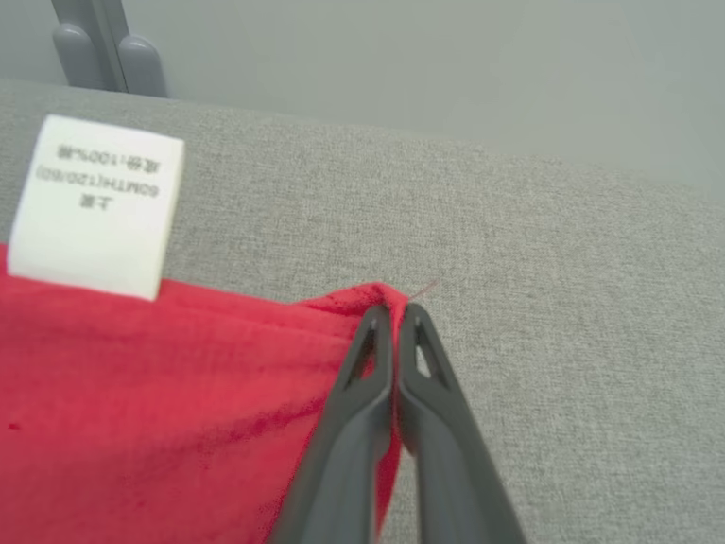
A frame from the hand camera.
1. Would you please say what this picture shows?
A gripper is pinching the edge of a piece of red fabric that has a white label attached, above a grey textured surface.
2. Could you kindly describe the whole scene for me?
A dark gripper reaches in from the bottom of the view and pinches the corner of a red cloth, with a white printed label sticking up from the cloth on the left. Behind it is a grey textured surface, with a plain pale grey area beyond. Two rounded grey shapes can be seen at the top left.
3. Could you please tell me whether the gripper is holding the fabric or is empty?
Holding the fabric
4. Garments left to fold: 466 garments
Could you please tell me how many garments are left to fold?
There are 466 garments left to fold.
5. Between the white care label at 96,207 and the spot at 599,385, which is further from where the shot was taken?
The spot at 599,385.
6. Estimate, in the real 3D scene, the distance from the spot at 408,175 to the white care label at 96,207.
~16.3cm.
